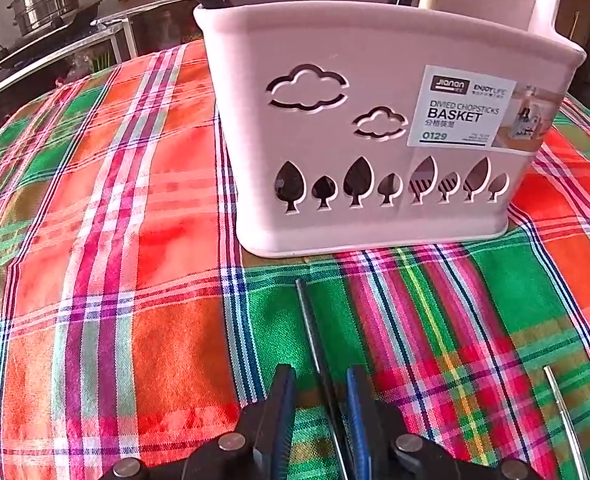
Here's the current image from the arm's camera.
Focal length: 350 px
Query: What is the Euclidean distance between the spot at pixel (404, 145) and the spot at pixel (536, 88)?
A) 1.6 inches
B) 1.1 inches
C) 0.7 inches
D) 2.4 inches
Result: D
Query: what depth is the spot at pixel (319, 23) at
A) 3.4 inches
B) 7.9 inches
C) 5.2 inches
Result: A
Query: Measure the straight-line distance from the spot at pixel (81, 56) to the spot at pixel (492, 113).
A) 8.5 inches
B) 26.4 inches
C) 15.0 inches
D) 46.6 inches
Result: D
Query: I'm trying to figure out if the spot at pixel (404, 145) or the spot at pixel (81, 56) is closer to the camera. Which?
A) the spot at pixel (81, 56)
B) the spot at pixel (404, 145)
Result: B
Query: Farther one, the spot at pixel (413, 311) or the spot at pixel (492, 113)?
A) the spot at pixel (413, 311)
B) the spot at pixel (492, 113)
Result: A
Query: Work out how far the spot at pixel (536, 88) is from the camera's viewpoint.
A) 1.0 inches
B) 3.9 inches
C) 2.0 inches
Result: B
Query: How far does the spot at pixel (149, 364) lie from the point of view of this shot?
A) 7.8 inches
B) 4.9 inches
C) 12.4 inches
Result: B
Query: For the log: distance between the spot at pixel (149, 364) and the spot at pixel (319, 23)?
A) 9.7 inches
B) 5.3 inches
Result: B
